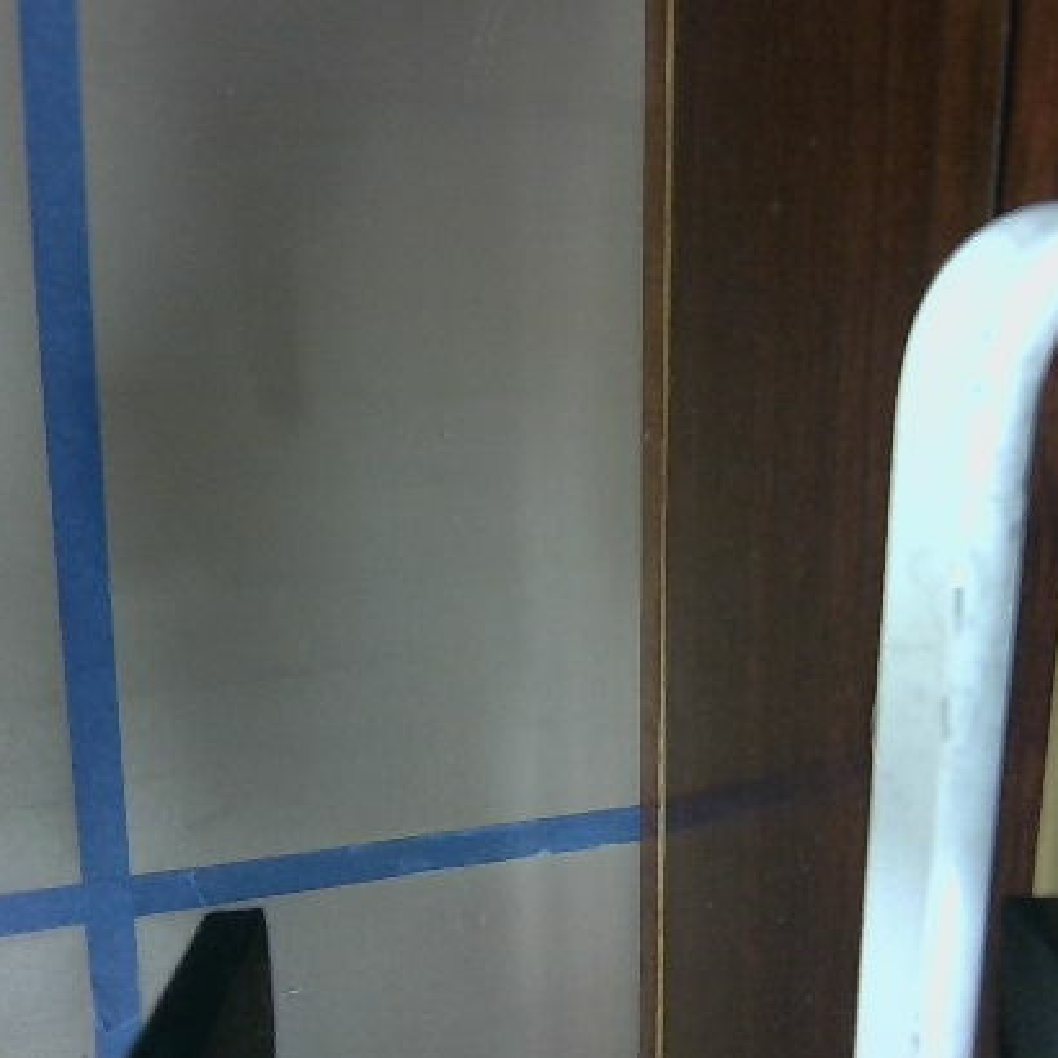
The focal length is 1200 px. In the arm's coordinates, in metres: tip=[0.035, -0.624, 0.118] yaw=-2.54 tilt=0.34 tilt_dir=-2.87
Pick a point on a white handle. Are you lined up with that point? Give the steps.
White handle: pixel (994, 316)
Going straight down, the gripper lands at: (419, 642)
Error right in the image ≈ 0.021 m
Error up in the image ≈ 0.082 m
Image right, in the arm's axes = (cos(yaw), sin(yaw)) = (cos(-2.54), sin(-2.54)) = (-0.824, -0.566)
Image up, in the arm's axes = (-sin(yaw), cos(yaw)) = (0.566, -0.824)
Move = error right × image right + error up × image up = 0.021 × (-0.824, -0.566) + 0.082 × (0.566, -0.824) = (0.029, -0.079) m
Goal = tip + move = (0.035, -0.624) + (0.029, -0.079) = (0.064, -0.703) m
Distance to move = √(0.029² + (-0.079)²) = 0.084 m
Lined up (within 0.02 m)? 0.084 ≥ 0.02, so no
